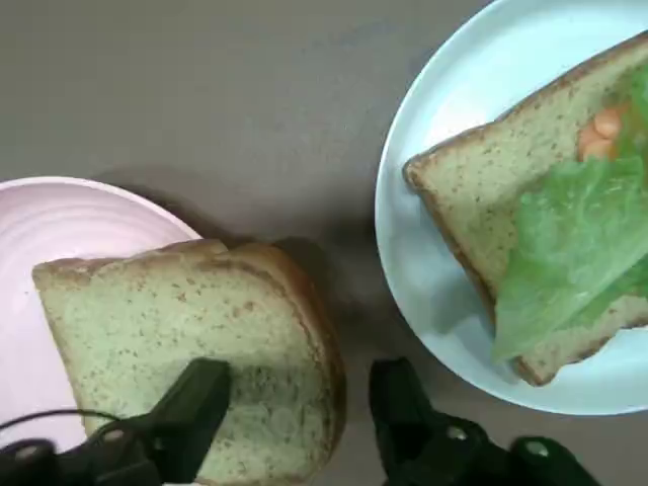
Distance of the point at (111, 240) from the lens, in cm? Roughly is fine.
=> approx. 19 cm
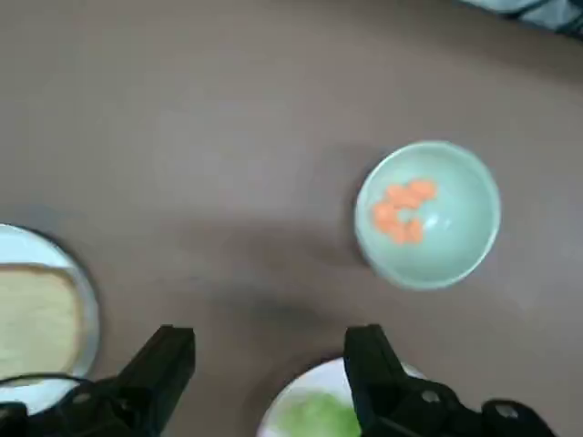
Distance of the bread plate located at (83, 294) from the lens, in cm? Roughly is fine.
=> approx. 31 cm
